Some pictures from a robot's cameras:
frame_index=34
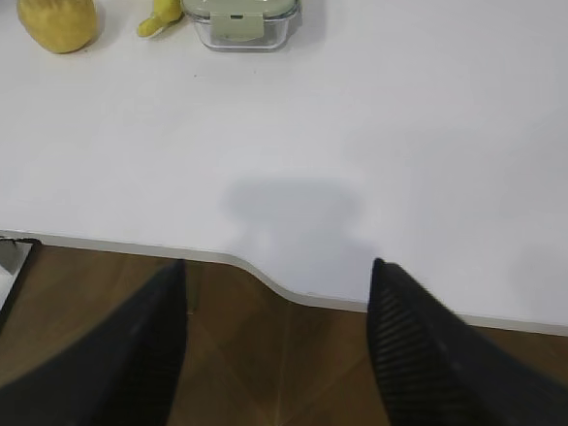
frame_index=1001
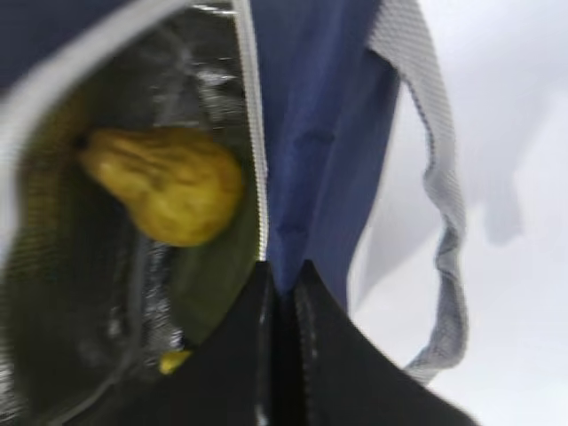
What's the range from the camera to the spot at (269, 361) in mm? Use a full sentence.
From where the picture was taken, the spot at (269, 361) is about 78mm away.
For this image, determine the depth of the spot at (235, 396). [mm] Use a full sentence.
Seen from the camera, the spot at (235, 396) lies at a depth of 62mm.
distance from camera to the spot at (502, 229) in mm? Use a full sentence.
The scene depth at the spot at (502, 229) is 258mm.
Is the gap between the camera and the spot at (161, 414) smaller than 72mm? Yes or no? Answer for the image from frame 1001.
yes
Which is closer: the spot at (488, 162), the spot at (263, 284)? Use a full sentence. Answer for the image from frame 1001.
The spot at (488, 162) and the spot at (263, 284) differ in depth, and the closer of them is the spot at (263, 284).
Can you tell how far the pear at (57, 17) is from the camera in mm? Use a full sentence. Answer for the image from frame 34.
Seen from the camera, the pear at (57, 17) lies at a depth of 419mm.
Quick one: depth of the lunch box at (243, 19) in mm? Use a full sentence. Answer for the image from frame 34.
The distance from the camera to the lunch box at (243, 19) is 410mm.
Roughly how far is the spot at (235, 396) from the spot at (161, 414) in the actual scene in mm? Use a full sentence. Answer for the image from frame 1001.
In the real scene, the spot at (235, 396) and the spot at (161, 414) are separated by 10mm, point to point.
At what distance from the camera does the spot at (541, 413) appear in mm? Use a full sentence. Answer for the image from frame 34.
The distance between the lens and the spot at (541, 413) is 63mm.
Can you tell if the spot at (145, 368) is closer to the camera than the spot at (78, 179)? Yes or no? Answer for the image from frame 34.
yes
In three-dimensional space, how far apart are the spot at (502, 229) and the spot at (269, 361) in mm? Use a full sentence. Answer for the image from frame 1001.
The direct distance between the spot at (502, 229) and the spot at (269, 361) works out to 223mm.
